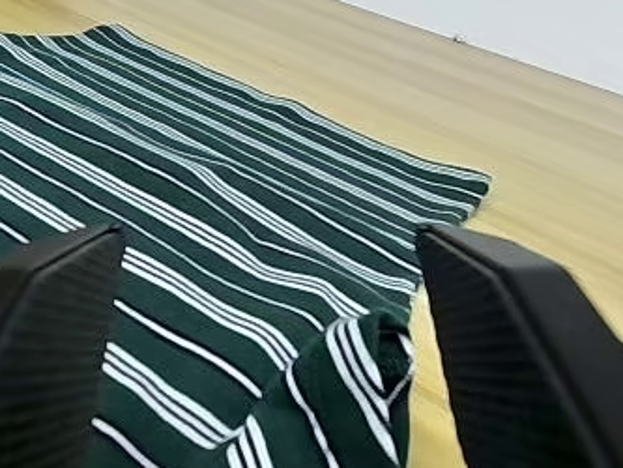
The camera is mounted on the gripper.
Estimate how far from the lens the surface at [85, 274] is. (Unit: centimeters) Reply in plain English. 8.5 cm from the camera.
Distance of the surface at [221, 128] from the lens, in centimeters? Reply in plain English. I'd estimate 31.9 cm.
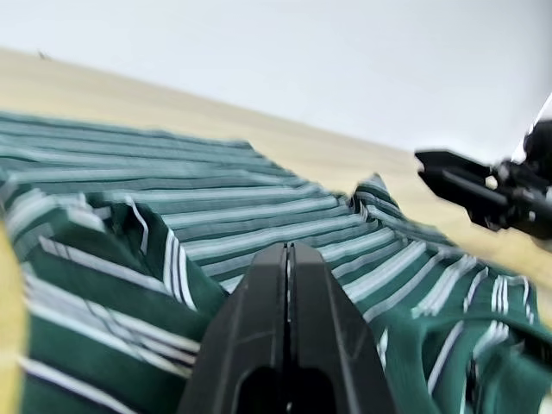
Estimate how far from the lens the surface at [313, 272] is. (Unit: centimeters) Reply in plain English. 7.2 cm from the camera.
Distance of the surface at [201, 160] from the lens, in centimeters? Reply in plain English. I'd estimate 31.6 cm.
